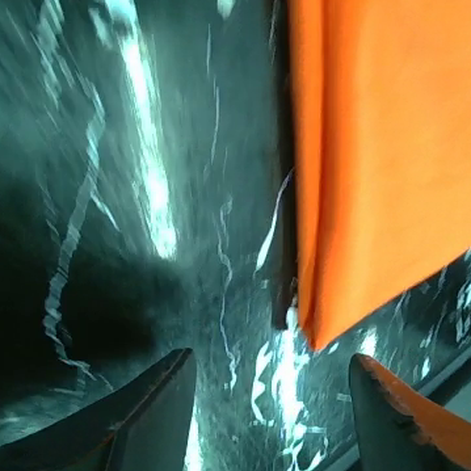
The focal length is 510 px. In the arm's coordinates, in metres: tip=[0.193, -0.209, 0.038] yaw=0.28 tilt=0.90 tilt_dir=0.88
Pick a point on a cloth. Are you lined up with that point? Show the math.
Cloth: pixel (438, 93)
Where the gripper would land if lowered straight down: (210, 336)
Gap right in the picture ~ 0.099 m
Gap up in the picture ~ 0.073 m
Picture right, in the arm's axes = (cos(yaw), sin(yaw)) = (cos(0.28), sin(0.28)) = (0.961, 0.276)
Picture up, in the arm's axes = (-sin(yaw), cos(yaw)) = (-0.276, 0.961)
Move = gap right * picture right + gap up * picture up = 0.099 * (0.961, 0.276) + 0.073 * (-0.276, 0.961) = (0.075, 0.097) m
Target = tip + move = (0.193, -0.209) + (0.075, 0.097) = (0.268, -0.112) m
Length of the move = sqrt(0.075**2 + 0.097**2) = 0.123 m
Lined up (within 0.02 m)? 0.123 >= 0.02, so no
